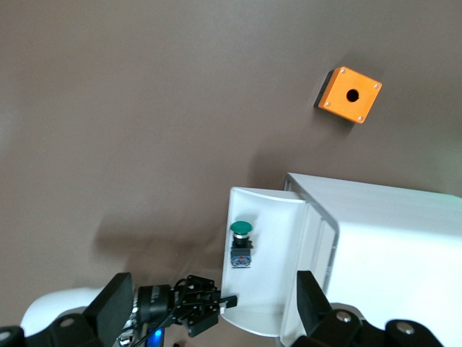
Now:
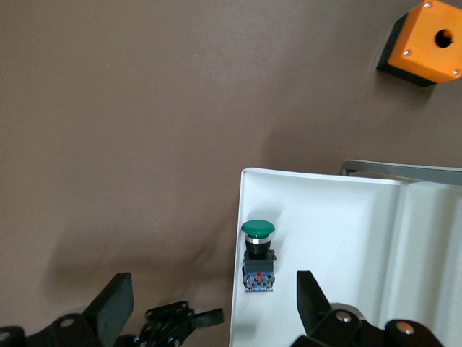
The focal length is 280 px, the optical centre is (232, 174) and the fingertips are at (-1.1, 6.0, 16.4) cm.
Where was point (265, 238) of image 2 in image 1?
[245, 235]
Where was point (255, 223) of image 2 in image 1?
[240, 224]
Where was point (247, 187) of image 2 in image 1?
[235, 199]
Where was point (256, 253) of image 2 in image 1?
[239, 244]
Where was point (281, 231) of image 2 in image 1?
[255, 228]
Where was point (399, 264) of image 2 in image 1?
[302, 251]
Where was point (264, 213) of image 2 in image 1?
[246, 216]
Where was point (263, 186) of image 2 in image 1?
[246, 199]
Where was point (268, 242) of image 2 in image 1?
[248, 237]
